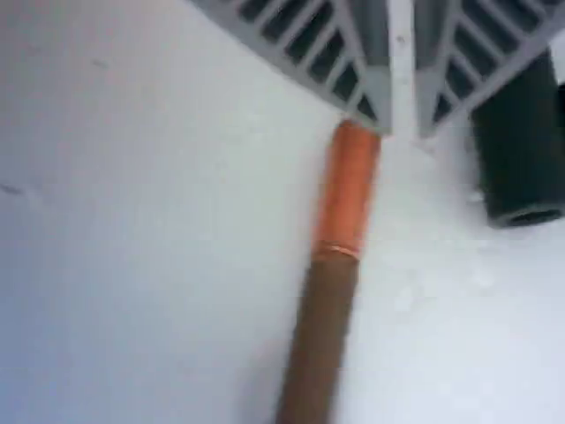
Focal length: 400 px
Along the camera's viewing axis, the spot at (448, 182) is 14.4 centimeters out.
In this image, the depth of the spot at (391, 155) is roughly 14.6 centimeters.
The spot at (423, 148) is at a depth of 14.3 centimeters.
